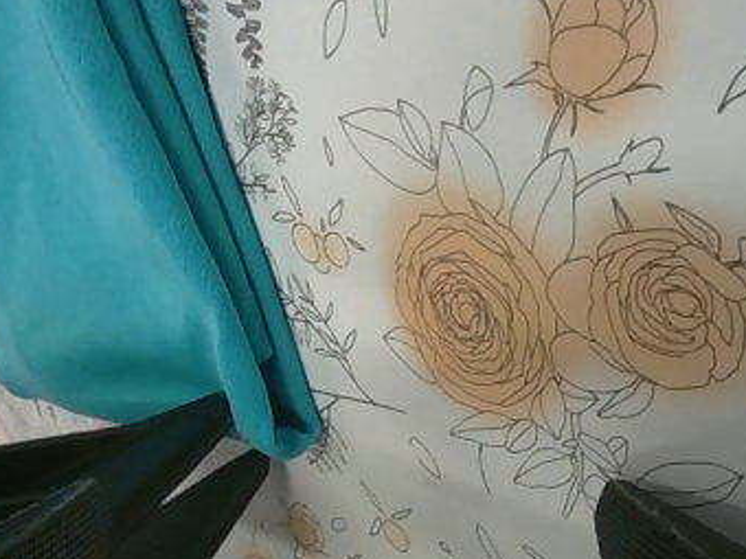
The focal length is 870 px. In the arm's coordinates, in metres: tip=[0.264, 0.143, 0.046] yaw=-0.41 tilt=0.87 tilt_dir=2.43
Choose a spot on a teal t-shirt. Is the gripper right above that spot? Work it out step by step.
Teal t-shirt: at (29, 139)
Going straight down, the gripper lands at: (491, 412)
Offset right in the picture ~ -0.144 m
Offset up in the picture ~ 0.021 m
Picture right, in the arm's axes = (cos(yaw), sin(yaw)) = (cos(-0.41), sin(-0.41)) = (0.917, -0.399)
Picture up, in the arm's axes = (-sin(yaw), cos(yaw)) = (0.399, 0.917)
Move = offset right * picture right + offset up * picture up = -0.144 * (0.917, -0.399) + 0.021 * (0.399, 0.917) = (-0.124, 0.077) m
Target = tip + move = (0.264, 0.143) + (-0.124, 0.077) = (0.140, 0.220) m
Length of the move = sqrt((-0.124)**2 + 0.077**2) = 0.146 m
Lined up (within 0.02 m)? 0.146 >= 0.02, so no
